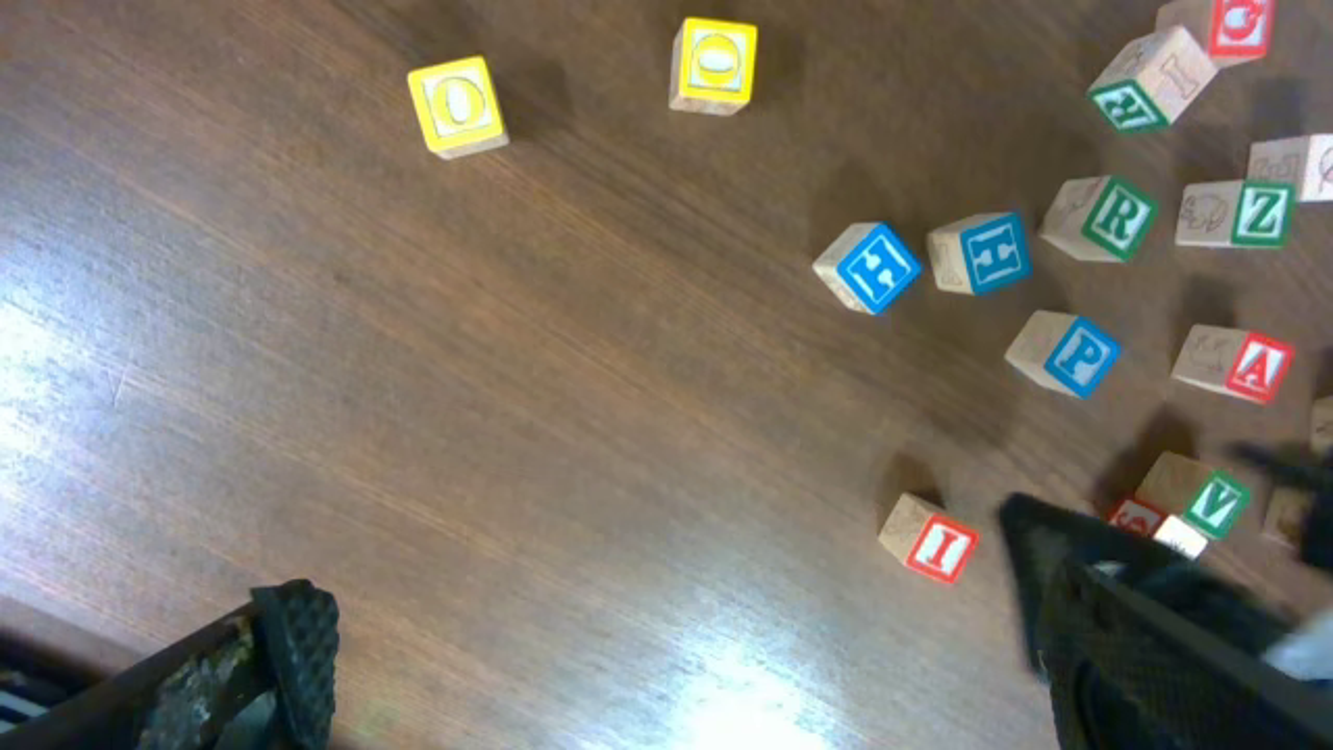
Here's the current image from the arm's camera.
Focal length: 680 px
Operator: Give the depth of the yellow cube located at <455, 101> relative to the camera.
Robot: The camera is 26.2 cm from the yellow cube located at <455, 101>.
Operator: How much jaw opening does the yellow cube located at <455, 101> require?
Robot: I'd estimate 3.1 cm.
